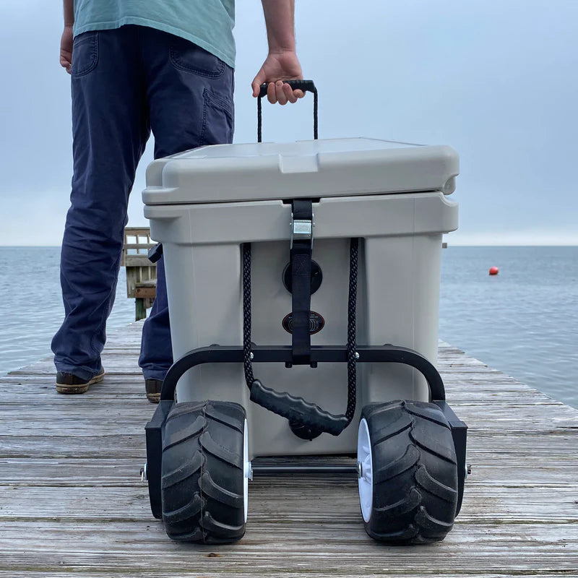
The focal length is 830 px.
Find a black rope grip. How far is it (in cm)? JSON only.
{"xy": [285, 399], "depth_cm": 113.4}
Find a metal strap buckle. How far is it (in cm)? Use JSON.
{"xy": [301, 230], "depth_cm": 111.5}
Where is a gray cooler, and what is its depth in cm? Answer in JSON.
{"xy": [261, 218], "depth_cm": 113.6}
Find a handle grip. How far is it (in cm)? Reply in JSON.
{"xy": [297, 410], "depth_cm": 113.0}
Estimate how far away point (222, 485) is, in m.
1.059
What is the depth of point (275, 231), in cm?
113.8
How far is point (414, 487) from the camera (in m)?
1.044
